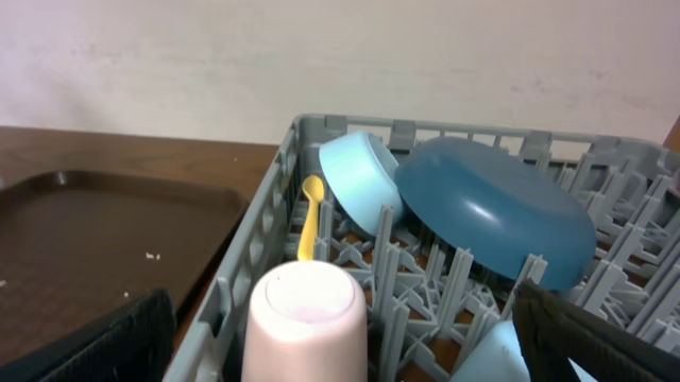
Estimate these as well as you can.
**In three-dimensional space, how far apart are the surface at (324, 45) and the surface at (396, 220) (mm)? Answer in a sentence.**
The actual distance between the surface at (324, 45) and the surface at (396, 220) is close to 341 millimeters.

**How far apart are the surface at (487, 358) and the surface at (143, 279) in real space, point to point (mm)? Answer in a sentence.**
The Euclidean distance from the surface at (487, 358) to the surface at (143, 279) measures 305 millimeters.

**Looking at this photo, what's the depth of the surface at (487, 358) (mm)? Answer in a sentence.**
By my estimate, the surface at (487, 358) is 167 millimeters from the camera.

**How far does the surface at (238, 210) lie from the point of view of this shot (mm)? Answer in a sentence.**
Relative to the camera, the surface at (238, 210) sits at a depth of 436 millimeters.

